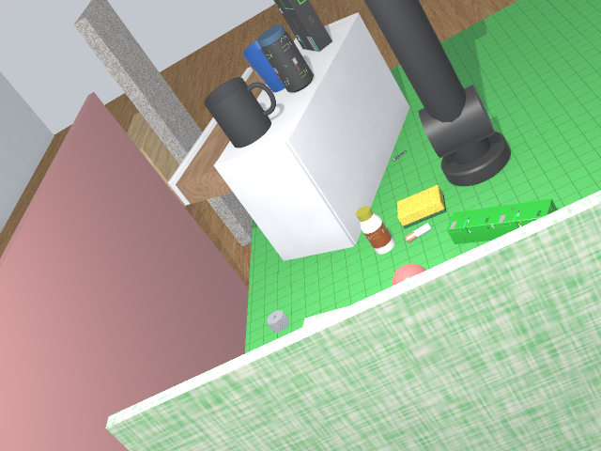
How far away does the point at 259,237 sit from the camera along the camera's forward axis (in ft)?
5.732

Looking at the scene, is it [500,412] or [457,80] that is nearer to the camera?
[500,412]

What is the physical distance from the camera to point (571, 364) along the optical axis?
0.925 m

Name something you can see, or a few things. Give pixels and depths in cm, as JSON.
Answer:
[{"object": "mug", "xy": [239, 111], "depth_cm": 143.5}, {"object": "sponge", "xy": [421, 207], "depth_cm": 143.9}]

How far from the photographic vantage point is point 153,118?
2783 mm

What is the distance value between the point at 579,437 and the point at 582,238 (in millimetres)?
322

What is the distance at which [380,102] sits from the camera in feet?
5.643

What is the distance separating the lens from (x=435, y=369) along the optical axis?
92.5cm

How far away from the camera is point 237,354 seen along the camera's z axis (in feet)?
7.126

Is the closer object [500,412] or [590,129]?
[500,412]

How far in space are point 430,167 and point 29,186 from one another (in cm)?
448.8

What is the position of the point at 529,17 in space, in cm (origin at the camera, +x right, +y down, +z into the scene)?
(56.5, -51.4, 186.9)

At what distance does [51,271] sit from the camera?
1.543m

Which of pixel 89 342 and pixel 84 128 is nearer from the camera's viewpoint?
pixel 89 342

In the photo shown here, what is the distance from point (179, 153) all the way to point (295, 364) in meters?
2.047

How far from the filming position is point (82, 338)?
60.40 inches

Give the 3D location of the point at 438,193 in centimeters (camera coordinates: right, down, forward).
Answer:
(26.3, -6.2, 144.5)

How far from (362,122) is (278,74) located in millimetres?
219
